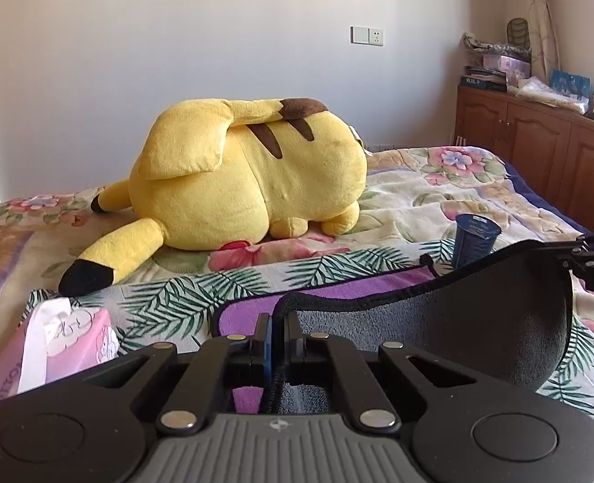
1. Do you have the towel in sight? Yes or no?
yes
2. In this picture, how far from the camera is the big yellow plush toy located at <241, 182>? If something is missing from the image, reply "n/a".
approximately 0.472 m
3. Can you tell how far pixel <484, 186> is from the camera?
approximately 0.742 m
